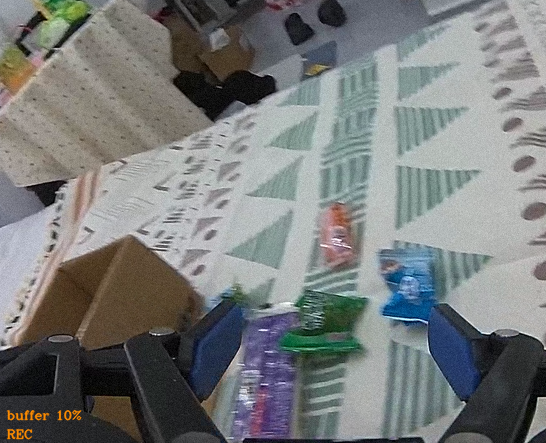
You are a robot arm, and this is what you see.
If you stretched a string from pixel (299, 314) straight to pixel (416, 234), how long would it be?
~10.2 centimetres
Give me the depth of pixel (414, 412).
~23.6 centimetres
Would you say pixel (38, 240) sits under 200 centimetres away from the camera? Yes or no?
yes
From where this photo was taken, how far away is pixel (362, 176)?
~40.5 centimetres
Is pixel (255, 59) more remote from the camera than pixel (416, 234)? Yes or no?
yes
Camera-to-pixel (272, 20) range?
~244.4 centimetres
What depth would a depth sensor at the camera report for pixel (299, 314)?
~30.2 centimetres
